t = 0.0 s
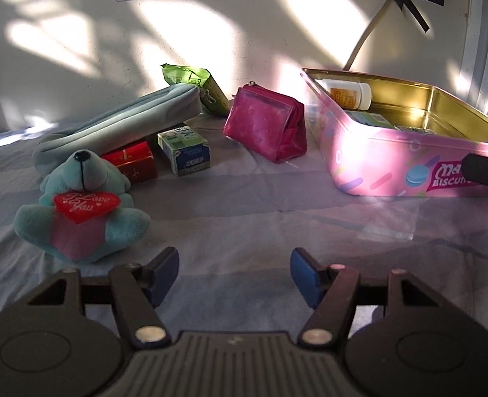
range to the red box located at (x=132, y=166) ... 27 centimeters
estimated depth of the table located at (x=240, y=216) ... 24 centimeters
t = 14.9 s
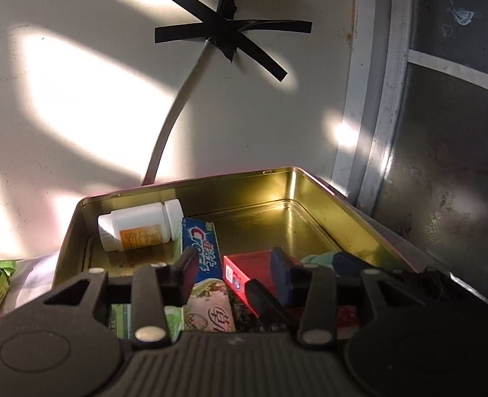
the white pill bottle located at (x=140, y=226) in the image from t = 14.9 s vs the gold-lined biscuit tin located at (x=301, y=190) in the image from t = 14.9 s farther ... The gold-lined biscuit tin
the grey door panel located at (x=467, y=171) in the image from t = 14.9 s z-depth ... 35 centimeters
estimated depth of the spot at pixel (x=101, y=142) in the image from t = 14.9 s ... 30 centimeters
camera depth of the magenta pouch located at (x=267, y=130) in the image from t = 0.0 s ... 30 centimeters
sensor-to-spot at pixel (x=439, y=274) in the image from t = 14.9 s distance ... 15 centimeters
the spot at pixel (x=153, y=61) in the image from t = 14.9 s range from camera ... 29 centimeters
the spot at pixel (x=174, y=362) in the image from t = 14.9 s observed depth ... 5 centimeters
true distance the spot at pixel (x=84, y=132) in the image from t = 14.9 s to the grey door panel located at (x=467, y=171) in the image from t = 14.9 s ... 56 centimeters
